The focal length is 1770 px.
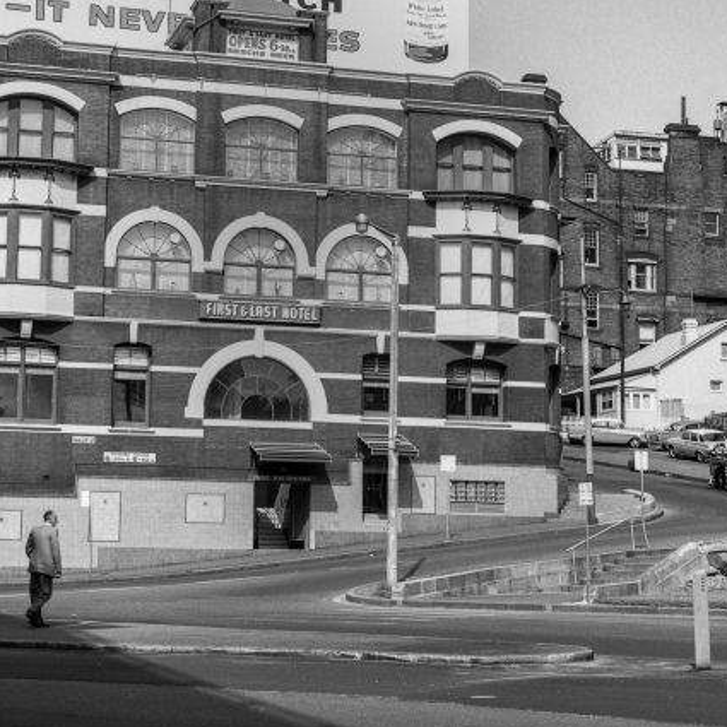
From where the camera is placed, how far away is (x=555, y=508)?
200 feet

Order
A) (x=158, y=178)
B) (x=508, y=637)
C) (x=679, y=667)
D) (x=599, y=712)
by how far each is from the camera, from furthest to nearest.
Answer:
(x=158, y=178) > (x=508, y=637) > (x=679, y=667) > (x=599, y=712)

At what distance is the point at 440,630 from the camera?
2694 cm

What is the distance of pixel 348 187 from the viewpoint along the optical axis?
194ft

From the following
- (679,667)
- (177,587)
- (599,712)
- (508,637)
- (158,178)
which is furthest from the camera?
(158,178)

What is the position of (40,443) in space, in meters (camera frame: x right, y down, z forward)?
(-10.14, 2.52, 55.33)

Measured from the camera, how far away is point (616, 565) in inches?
1673

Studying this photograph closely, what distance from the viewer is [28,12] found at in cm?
6267

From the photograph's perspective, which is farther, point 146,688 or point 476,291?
point 476,291

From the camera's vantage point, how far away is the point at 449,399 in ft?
198

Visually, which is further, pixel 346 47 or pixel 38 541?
pixel 346 47

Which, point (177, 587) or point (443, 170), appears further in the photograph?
point (443, 170)

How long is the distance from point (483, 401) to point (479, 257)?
4906mm

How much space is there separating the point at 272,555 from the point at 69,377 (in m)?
8.59

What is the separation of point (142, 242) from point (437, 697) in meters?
41.6

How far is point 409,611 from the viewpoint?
112 ft

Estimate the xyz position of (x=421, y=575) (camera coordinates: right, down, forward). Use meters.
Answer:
(1.45, 5.31, 44.83)

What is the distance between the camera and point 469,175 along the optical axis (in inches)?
2378

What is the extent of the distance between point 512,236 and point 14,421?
17946 millimetres

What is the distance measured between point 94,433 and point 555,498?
15.9 m

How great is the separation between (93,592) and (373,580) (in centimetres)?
735

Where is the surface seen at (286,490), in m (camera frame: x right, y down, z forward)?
(-2.56, 4.19, 58.97)

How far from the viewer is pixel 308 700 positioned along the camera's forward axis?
1654 centimetres
